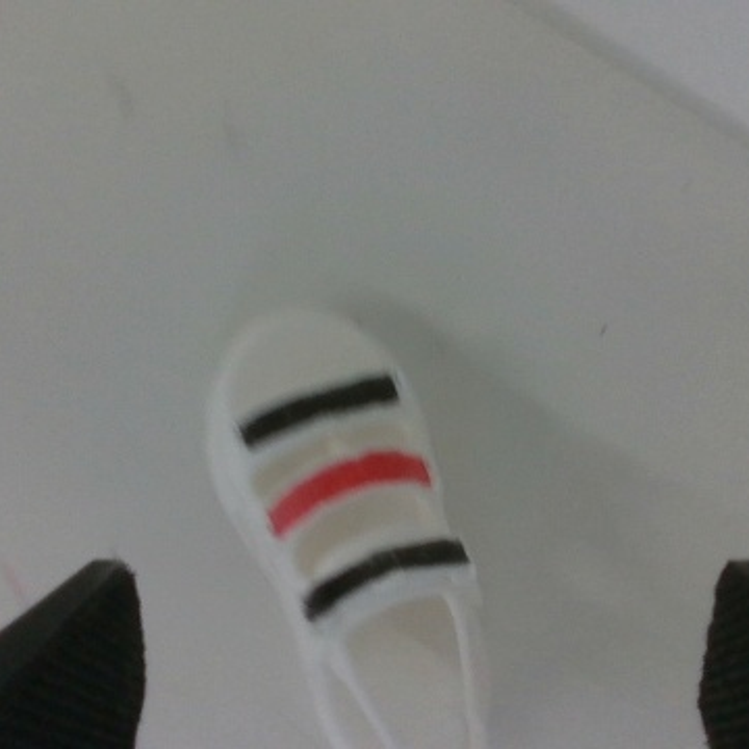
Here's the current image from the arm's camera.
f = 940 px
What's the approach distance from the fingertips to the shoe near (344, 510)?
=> About 0.096m.
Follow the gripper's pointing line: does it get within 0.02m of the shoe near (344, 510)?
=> No.
